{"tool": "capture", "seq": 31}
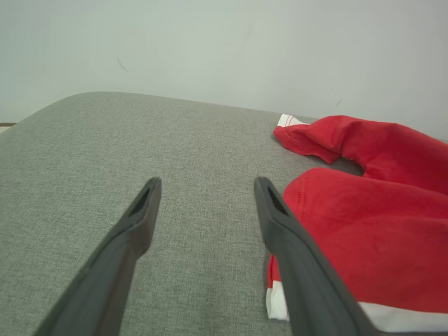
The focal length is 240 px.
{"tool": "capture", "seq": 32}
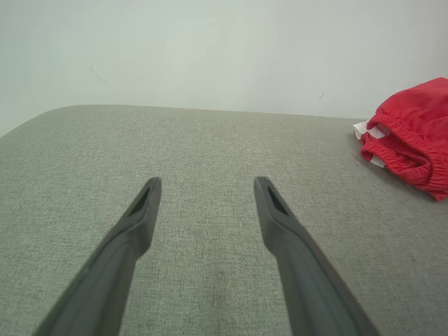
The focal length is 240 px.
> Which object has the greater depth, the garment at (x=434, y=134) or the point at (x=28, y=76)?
The point at (x=28, y=76)
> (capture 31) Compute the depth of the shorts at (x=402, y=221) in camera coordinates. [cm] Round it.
20 cm
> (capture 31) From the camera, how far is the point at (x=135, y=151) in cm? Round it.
26 cm
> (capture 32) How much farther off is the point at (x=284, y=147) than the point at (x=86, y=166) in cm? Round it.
7 cm
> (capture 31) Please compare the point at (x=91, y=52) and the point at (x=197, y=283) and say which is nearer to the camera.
The point at (x=197, y=283)
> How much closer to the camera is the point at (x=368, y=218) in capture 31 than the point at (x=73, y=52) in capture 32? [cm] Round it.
28 cm
